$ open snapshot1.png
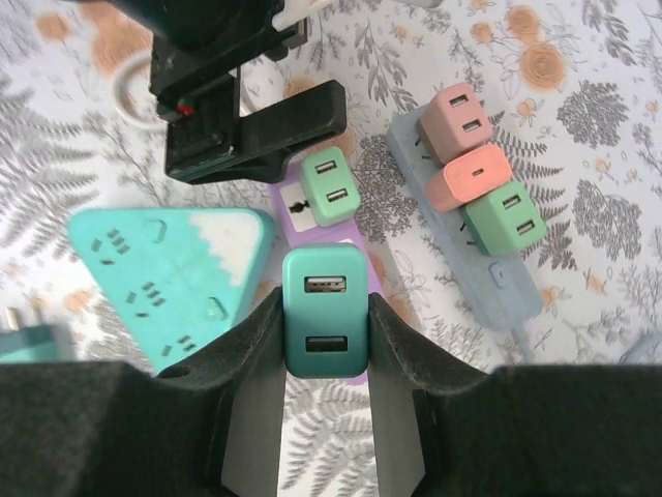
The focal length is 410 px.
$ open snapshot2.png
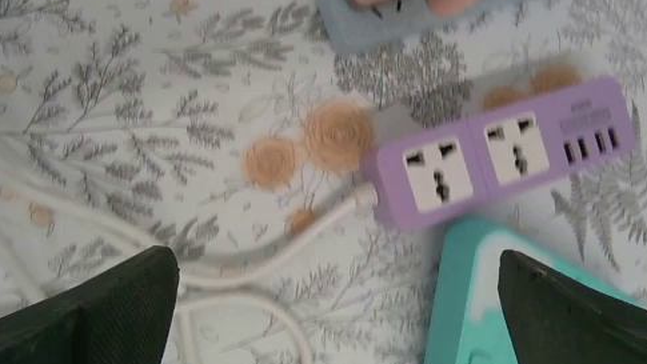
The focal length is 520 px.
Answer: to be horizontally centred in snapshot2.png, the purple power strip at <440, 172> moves left.
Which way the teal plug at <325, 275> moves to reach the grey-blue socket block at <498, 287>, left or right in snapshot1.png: right.
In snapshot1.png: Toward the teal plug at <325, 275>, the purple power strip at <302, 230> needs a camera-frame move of 2 centimeters to the right, 2 centimeters down and 16 centimeters back.
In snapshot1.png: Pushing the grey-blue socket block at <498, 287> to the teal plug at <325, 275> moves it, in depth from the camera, closer
